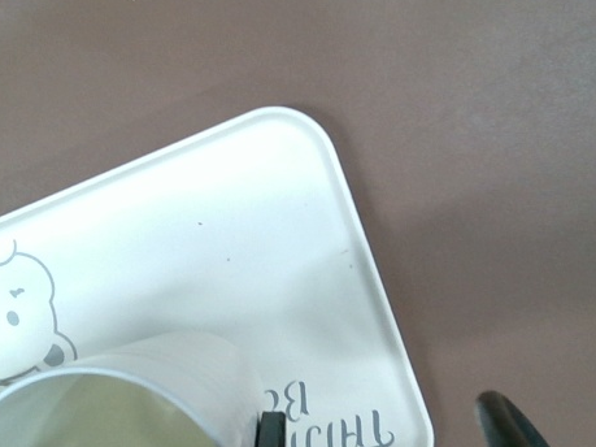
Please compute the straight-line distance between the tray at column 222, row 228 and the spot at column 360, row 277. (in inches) Around 3.1 in
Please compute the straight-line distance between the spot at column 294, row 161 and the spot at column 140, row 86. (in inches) Around 3.7 in
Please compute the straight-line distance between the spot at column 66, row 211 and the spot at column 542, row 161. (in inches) Around 10.2 in
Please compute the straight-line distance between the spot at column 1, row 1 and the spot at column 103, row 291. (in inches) Around 6.7 in
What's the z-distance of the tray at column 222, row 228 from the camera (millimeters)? Around 277 mm
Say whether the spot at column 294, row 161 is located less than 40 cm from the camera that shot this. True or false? True
